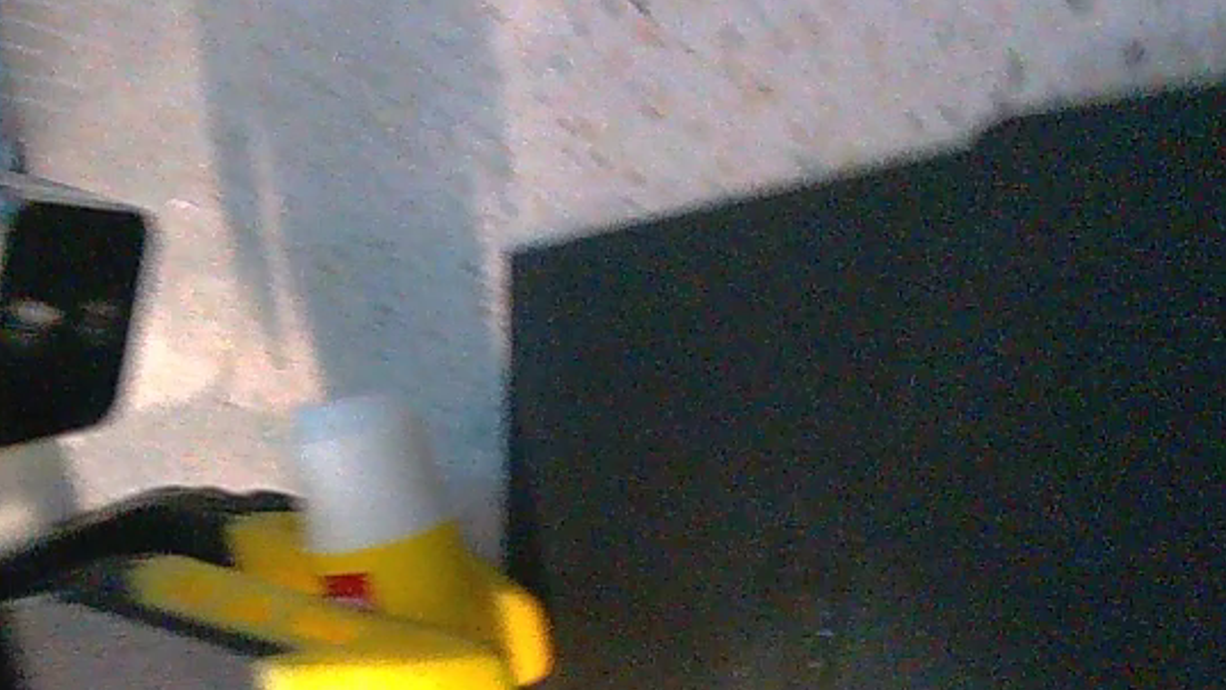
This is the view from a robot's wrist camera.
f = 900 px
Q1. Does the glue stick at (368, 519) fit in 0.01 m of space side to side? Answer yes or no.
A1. No.

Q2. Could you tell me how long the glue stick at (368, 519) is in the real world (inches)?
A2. That's around 1.5 in.

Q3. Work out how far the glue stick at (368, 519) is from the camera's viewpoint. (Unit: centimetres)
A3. Its depth is about 14.0 cm.

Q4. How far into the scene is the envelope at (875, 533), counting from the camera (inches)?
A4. I'd say 4.7 in.

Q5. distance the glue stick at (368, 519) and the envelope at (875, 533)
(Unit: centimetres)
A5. It's about 7.4 cm.

